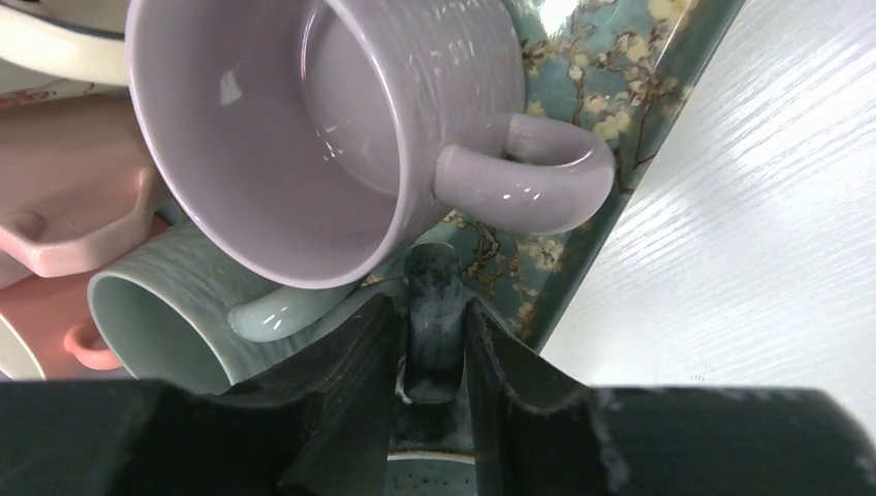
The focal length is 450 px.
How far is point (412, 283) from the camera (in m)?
0.136
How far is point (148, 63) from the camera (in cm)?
12.2
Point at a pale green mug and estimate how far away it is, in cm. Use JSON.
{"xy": [165, 320], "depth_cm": 22.5}
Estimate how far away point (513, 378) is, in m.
0.079
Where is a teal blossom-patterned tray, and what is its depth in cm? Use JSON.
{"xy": [608, 114], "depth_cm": 15.9}
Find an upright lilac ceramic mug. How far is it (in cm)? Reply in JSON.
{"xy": [310, 125], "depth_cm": 19.7}
